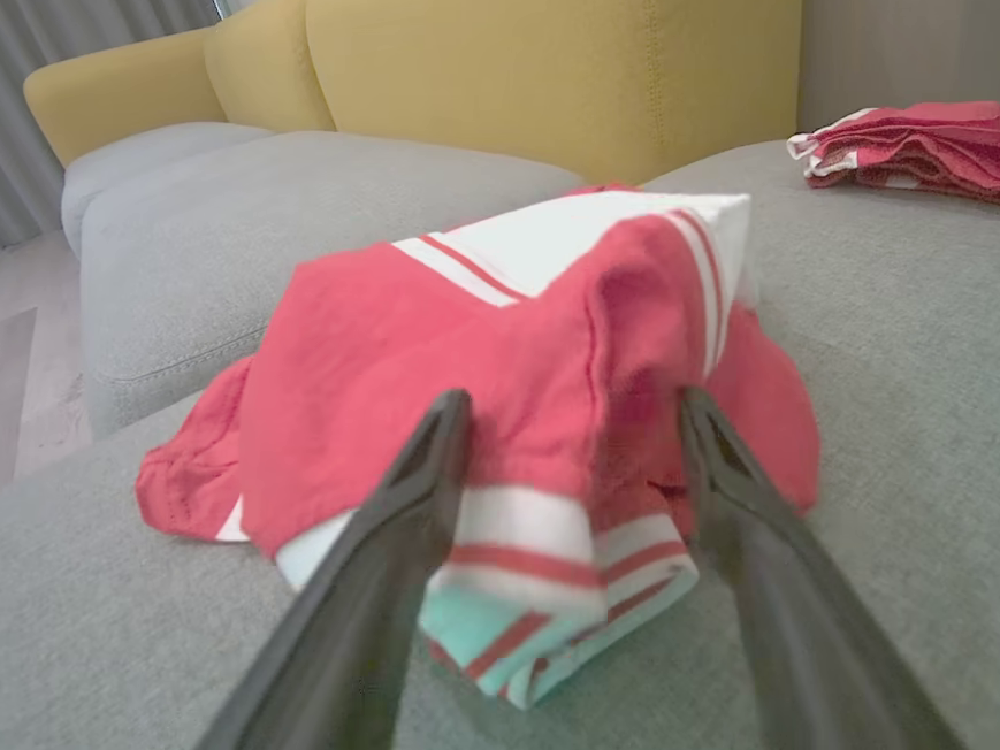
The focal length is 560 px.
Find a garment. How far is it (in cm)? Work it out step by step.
Position in the image: (971, 150)
Opposite edges: (957, 194), (966, 102)
Size in the image = sqrt((966 - 957)**2 + (194 - 102)**2) = 92 px
True size ~ 5.3 cm
Depth = focal length * true size / size in the image = 560 * 5.3 / 92 = 32.3 cm
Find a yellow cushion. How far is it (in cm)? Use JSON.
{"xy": [256, 50], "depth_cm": 157.0}
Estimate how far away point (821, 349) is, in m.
0.22
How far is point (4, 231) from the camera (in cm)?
253.9
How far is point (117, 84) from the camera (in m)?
2.03
